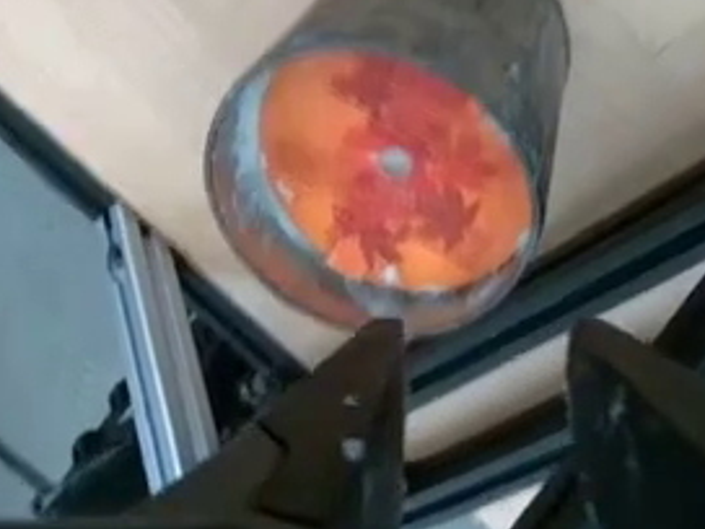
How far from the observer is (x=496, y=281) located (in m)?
0.188

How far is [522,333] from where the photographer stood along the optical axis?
0.286m

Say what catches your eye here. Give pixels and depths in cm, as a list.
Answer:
- orange candle [384, 162]: 17.9 cm

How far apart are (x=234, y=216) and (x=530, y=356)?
5.92 inches

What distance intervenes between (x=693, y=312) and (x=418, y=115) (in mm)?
88

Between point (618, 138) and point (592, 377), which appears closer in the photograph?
point (592, 377)

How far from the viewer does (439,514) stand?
35.2cm

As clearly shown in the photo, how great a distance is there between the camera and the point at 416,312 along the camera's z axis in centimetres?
20.2

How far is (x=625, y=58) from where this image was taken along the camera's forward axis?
234 mm

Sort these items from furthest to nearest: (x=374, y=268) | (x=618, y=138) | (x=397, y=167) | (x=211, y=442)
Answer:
(x=211, y=442), (x=618, y=138), (x=374, y=268), (x=397, y=167)

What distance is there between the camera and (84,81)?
0.972ft

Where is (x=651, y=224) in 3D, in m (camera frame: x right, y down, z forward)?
(0.092, -0.012, 0.249)

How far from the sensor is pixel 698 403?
0.077 metres

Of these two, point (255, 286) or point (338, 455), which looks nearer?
point (338, 455)

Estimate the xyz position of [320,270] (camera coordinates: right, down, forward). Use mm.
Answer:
(-7, 1, 206)

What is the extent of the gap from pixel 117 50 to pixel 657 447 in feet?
0.822

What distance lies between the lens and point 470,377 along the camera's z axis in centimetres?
30.6

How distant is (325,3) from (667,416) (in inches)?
5.50
